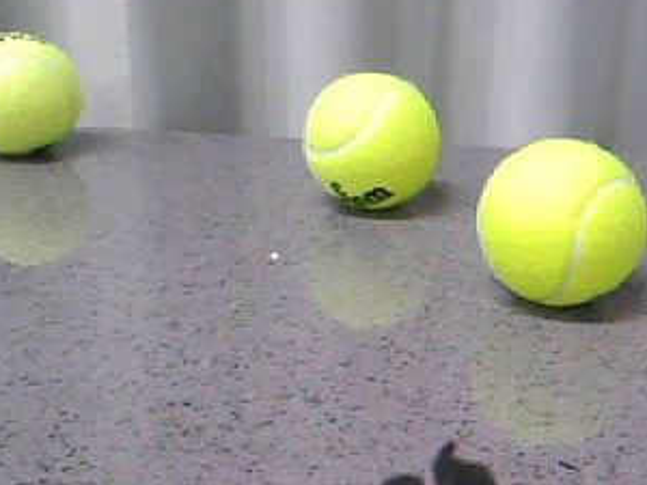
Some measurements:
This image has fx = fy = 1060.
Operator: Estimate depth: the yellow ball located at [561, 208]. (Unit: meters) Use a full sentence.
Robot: The yellow ball located at [561, 208] appears at a camera distance of 0.395 meters.
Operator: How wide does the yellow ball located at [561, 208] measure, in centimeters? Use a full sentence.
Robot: A gripper closing on the yellow ball located at [561, 208] needs an opening of about 6.4 centimeters.
